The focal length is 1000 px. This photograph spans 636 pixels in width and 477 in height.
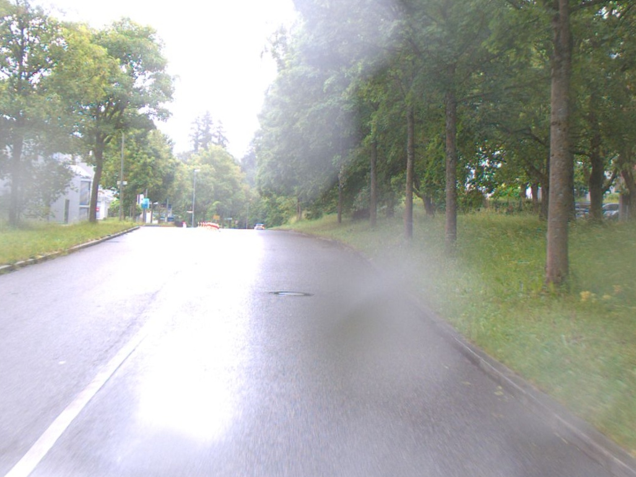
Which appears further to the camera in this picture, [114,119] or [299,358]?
[114,119]

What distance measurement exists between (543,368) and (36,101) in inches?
1302

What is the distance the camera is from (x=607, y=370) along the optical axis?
8336 millimetres

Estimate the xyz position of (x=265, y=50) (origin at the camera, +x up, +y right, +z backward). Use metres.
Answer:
(11.78, -3.40, -65.17)

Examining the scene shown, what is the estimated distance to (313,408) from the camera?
739 cm

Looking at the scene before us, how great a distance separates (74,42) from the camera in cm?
4061

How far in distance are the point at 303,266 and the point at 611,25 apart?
40.6 ft

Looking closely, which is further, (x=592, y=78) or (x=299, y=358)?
(x=592, y=78)

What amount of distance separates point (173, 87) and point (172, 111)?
4.18 feet

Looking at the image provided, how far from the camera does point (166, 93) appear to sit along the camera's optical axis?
51.1 meters

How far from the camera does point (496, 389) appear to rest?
8216 millimetres

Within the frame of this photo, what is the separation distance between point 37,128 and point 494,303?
93.7ft

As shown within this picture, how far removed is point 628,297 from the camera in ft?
42.8

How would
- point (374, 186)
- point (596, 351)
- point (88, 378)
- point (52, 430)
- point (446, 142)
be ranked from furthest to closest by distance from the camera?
point (374, 186)
point (446, 142)
point (596, 351)
point (88, 378)
point (52, 430)

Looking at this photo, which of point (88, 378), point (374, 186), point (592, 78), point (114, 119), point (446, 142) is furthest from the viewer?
point (114, 119)

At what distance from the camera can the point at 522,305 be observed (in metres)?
13.4

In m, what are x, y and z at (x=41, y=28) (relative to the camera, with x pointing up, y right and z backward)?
(8.51, -11.75, -41.77)

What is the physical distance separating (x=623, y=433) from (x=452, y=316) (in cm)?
597

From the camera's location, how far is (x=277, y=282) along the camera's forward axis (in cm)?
1786

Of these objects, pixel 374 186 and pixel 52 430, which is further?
pixel 374 186

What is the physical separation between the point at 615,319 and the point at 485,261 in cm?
1035

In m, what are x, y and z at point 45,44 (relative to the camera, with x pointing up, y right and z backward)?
(7.41, -10.91, -39.40)

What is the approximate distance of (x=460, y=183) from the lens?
93.3 ft
